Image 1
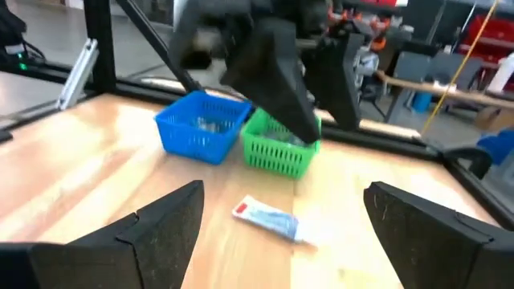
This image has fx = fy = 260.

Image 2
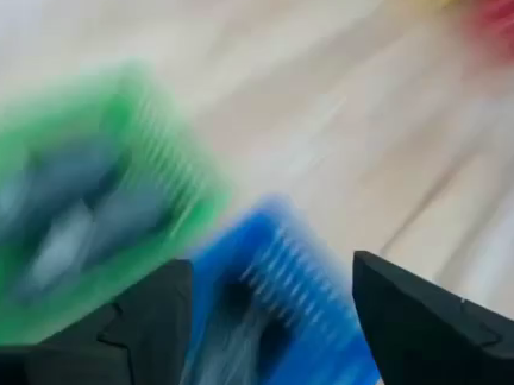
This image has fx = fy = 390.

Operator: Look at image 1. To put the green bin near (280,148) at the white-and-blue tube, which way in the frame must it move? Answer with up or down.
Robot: Down.
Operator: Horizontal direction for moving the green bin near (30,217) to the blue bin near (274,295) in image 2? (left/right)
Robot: Right.
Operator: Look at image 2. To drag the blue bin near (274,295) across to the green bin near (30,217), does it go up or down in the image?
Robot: Up.
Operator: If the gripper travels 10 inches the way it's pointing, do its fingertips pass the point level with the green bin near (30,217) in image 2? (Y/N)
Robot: Y.
